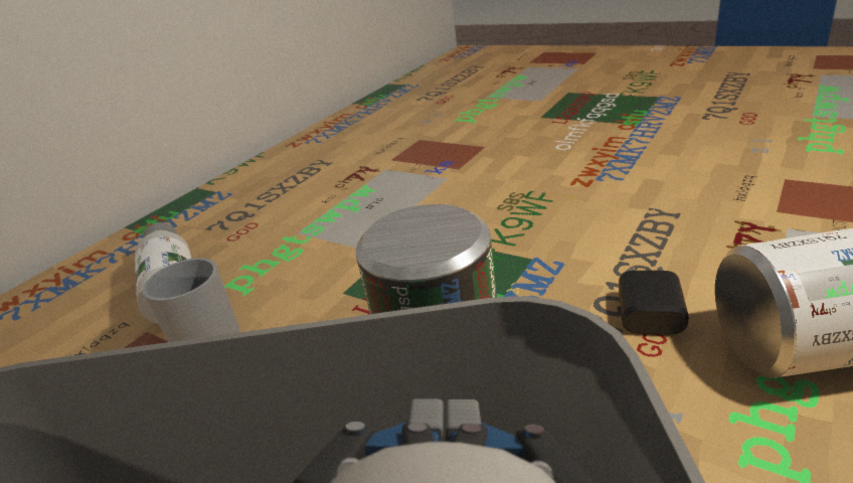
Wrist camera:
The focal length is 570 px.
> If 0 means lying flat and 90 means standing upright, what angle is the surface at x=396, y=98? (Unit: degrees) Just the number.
0
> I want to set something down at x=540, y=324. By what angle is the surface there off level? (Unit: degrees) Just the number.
90
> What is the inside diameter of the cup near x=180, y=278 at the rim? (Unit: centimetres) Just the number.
4.5
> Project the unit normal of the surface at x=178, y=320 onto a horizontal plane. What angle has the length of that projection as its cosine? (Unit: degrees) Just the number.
1
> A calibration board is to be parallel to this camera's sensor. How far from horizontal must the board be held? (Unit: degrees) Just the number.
59
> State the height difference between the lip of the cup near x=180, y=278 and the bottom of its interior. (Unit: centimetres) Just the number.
5.4
